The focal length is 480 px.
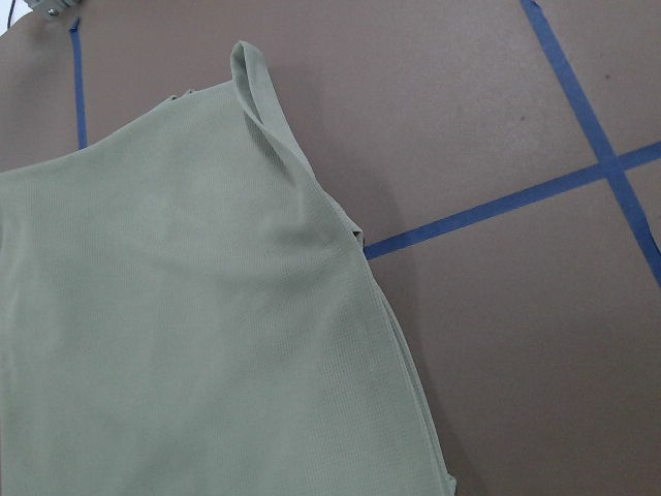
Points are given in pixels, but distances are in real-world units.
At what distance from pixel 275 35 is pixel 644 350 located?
0.353 metres

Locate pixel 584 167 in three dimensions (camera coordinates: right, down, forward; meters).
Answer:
(0.154, -0.048, 0.291)

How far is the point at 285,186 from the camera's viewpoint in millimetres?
364

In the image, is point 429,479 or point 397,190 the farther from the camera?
point 397,190

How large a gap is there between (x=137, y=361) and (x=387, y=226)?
0.709ft

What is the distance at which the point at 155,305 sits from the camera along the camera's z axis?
1.240ft

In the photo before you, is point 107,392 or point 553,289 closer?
point 553,289

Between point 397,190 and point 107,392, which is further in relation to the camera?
point 107,392

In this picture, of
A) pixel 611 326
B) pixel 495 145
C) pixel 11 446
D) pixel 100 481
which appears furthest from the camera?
pixel 11 446

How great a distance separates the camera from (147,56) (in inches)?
18.01

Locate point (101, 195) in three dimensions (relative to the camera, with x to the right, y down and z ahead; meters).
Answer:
(-0.208, -0.046, 0.431)

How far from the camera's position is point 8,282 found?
444mm

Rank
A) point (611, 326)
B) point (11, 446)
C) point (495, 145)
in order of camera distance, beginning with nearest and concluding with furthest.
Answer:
1. point (611, 326)
2. point (495, 145)
3. point (11, 446)

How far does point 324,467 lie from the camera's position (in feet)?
0.972

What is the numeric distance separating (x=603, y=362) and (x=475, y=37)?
23.1cm

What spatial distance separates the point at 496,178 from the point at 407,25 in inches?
5.65

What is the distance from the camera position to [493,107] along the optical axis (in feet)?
1.055

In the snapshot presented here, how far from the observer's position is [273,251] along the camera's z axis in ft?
1.156

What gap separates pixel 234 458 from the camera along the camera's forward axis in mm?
317

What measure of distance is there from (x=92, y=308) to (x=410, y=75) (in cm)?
31.7

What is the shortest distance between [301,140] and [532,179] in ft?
0.558

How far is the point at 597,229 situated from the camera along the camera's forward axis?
0.917ft

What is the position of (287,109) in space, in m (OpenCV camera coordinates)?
(-0.035, -0.110, 0.382)
